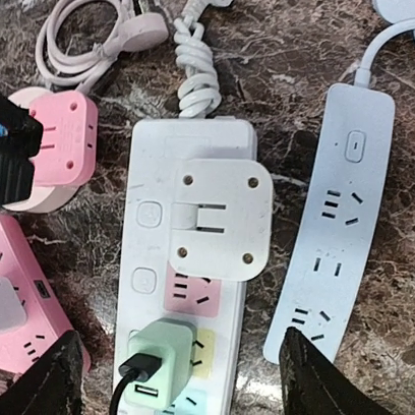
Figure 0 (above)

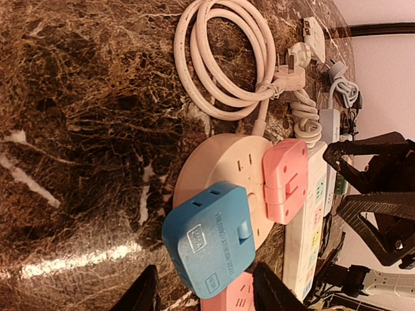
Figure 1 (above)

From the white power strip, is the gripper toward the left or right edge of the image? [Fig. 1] left
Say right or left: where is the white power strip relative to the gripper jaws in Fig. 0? right
